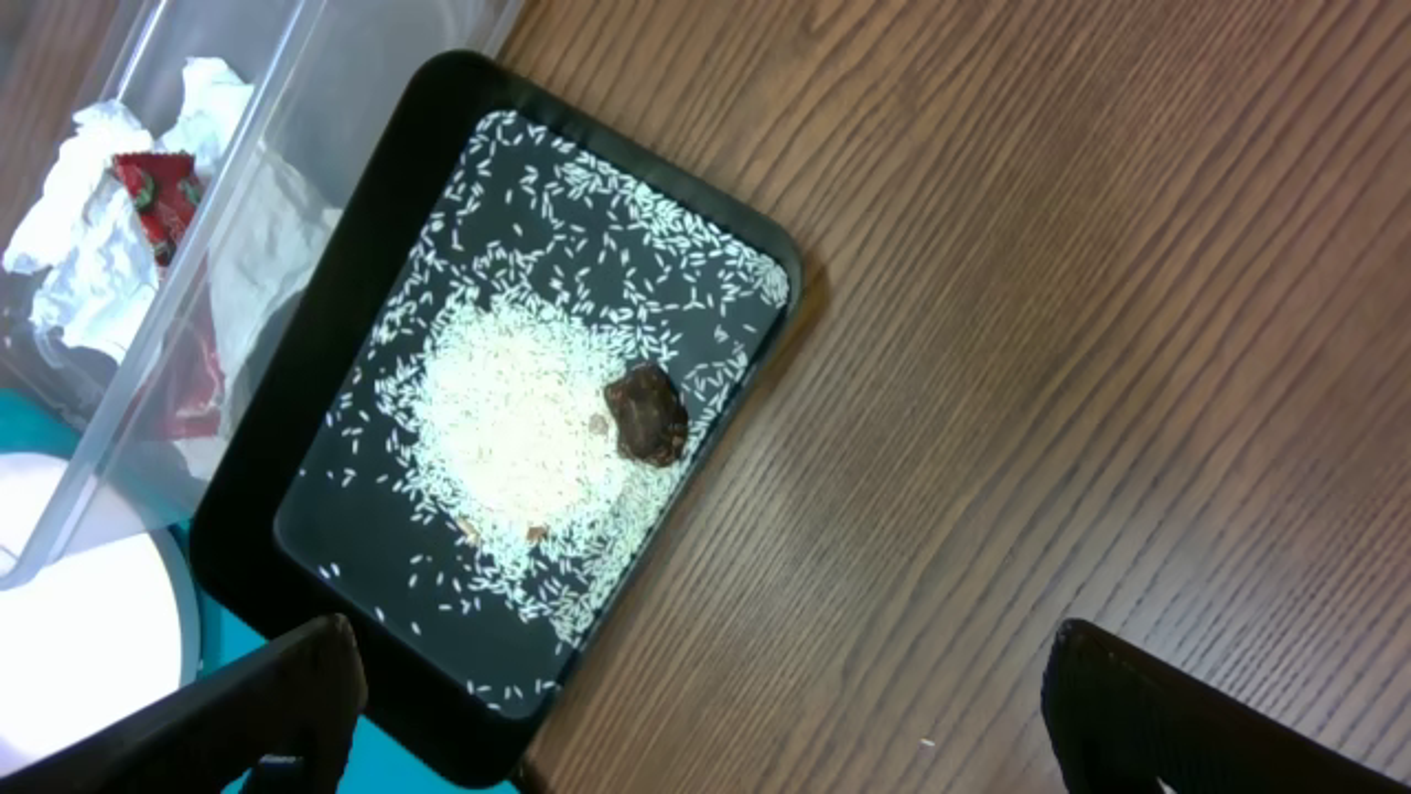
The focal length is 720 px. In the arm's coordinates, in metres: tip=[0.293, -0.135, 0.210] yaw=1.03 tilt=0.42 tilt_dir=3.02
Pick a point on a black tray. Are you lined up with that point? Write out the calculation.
Black tray: at (311, 541)
Where the gripper would land: (792, 450)
Offset right in the picture ≈ -0.240 m
Offset up in the picture ≈ -0.053 m
Picture right, in the arm's axes = (cos(yaw), sin(yaw)) = (cos(1.03), sin(1.03)) = (0.515, 0.857)
Picture up, in the arm's axes = (-sin(yaw), cos(yaw)) = (-0.857, 0.515)
Move = offset right · picture right + offset up · picture up = -0.240 · (0.515, 0.857) + (-0.053) · (-0.857, 0.515) = (-0.078, -0.233) m
Goal = tip + move = (0.293, -0.135) + (-0.078, -0.233) = (0.215, -0.368) m
Length of the move = √((-0.078)² + (-0.233)²) = 0.246 m
Lined up (within 0.02 m)? 0.246 ≥ 0.02, so no
